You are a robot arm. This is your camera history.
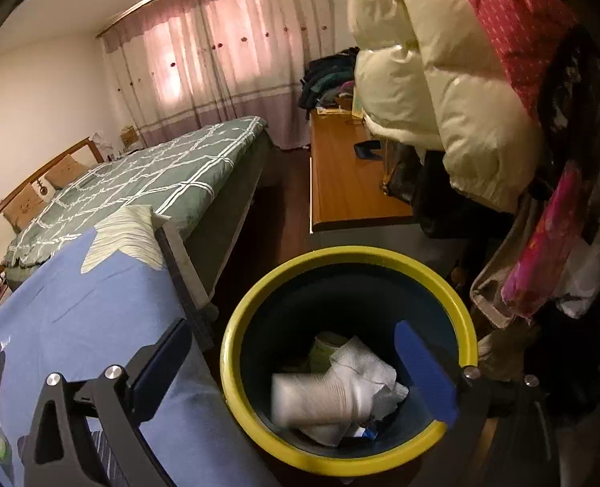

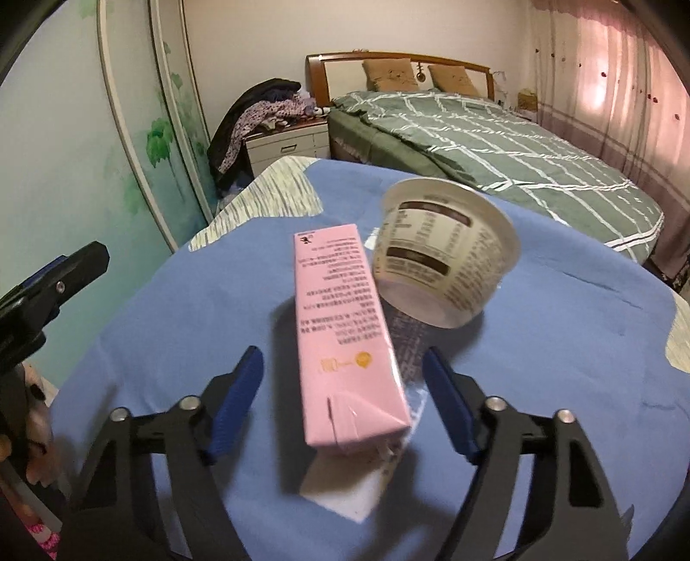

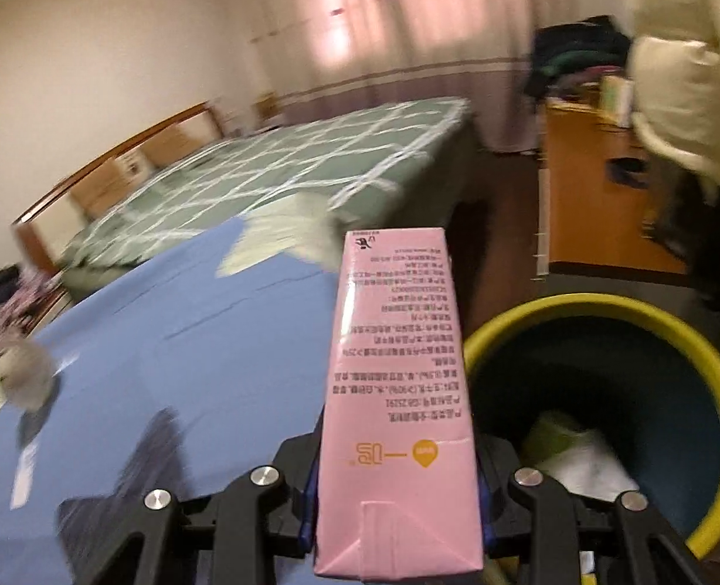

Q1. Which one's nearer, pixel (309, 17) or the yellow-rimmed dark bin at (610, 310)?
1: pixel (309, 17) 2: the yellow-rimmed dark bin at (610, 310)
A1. 2

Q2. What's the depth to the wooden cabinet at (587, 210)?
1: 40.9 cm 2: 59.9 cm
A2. 2

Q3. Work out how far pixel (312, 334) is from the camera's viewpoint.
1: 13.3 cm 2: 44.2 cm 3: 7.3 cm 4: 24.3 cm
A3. 4

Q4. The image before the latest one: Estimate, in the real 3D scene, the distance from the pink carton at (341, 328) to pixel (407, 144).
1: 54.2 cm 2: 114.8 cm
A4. 2

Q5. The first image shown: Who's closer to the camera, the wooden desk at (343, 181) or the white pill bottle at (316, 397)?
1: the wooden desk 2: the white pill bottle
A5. 2

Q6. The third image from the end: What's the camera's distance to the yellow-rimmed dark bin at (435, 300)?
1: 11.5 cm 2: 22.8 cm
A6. 2

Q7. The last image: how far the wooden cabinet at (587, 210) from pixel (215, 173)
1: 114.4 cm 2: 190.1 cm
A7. 2

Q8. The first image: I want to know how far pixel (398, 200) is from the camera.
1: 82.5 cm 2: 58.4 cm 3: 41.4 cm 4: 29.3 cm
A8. 2

